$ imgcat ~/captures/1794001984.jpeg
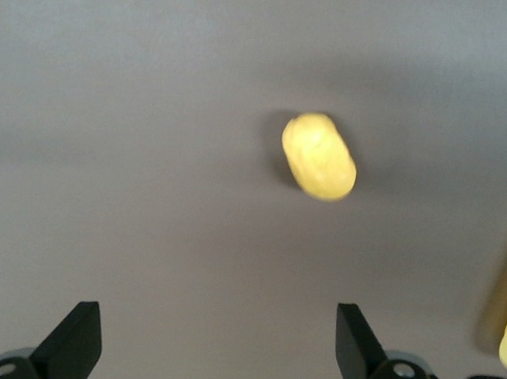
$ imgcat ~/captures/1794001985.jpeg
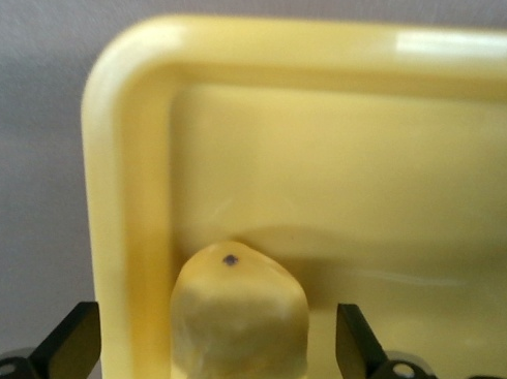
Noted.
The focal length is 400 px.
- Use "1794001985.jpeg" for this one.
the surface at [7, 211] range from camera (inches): 7.6
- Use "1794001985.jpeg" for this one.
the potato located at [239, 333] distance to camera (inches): 5.8
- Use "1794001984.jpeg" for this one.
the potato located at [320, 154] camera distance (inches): 13.8
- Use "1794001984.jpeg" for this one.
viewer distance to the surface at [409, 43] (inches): 14.8
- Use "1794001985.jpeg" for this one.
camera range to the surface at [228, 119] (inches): 6.5
